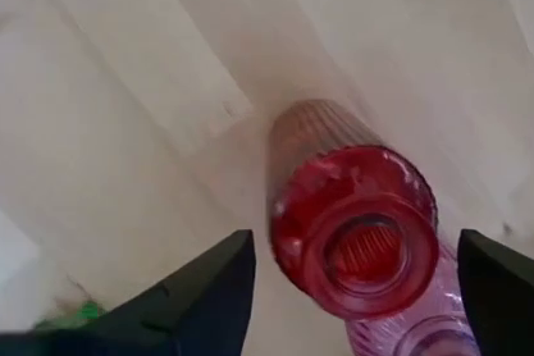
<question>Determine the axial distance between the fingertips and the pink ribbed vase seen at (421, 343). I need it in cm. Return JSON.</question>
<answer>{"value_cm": 1.9}</answer>
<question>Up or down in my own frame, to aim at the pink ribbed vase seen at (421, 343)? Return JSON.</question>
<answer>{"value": "down"}</answer>
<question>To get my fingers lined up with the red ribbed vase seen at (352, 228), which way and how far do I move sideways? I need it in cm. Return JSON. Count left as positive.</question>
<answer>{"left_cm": 0.3}</answer>
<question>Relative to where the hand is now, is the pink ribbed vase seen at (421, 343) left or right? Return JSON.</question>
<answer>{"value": "right"}</answer>
